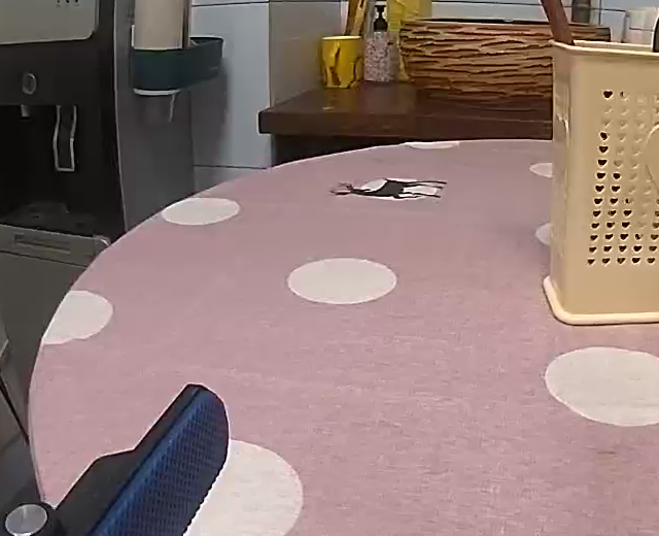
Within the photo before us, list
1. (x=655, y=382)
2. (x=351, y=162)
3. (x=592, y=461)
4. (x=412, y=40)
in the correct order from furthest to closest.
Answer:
(x=412, y=40)
(x=351, y=162)
(x=655, y=382)
(x=592, y=461)

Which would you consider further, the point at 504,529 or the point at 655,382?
the point at 655,382

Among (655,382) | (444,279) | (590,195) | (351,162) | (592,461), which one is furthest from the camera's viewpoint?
(351,162)

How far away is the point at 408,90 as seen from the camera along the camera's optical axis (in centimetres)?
118.1

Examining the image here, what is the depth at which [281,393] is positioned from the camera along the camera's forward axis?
0.301 metres

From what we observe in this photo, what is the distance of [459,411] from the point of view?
0.277 m

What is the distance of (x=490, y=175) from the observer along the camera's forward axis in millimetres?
624

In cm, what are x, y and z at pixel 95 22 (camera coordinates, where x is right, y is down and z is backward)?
(-35.7, -33.8, -82.9)

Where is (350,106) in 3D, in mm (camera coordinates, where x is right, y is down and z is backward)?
(31, -271, -1049)

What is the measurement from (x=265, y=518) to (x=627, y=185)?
0.239 metres

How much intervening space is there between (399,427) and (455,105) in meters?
0.838

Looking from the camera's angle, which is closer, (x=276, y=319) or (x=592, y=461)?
(x=592, y=461)

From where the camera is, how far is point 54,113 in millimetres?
938

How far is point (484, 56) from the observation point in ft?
3.034

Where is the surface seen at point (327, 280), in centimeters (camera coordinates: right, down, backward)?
(-0.1, 0.8, -41.7)

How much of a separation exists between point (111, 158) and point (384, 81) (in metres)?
0.604

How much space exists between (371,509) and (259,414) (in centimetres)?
7.9

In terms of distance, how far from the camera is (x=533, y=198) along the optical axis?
1.820 ft

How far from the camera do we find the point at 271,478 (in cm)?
24.5

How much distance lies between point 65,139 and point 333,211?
611mm

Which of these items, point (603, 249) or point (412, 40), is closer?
point (603, 249)

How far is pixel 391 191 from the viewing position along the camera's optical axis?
594mm

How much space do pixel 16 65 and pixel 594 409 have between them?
973 mm
